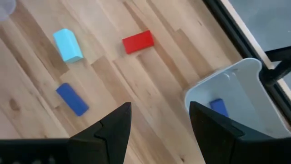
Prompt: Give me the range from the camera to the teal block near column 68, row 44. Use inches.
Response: around 11.6 in

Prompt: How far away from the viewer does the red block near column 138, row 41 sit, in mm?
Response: around 305 mm

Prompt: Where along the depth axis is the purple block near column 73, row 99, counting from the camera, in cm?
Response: around 31.3 cm

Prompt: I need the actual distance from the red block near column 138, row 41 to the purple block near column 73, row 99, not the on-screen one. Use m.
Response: around 0.185 m

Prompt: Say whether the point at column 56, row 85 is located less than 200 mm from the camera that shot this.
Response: no

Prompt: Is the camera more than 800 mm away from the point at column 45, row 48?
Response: no

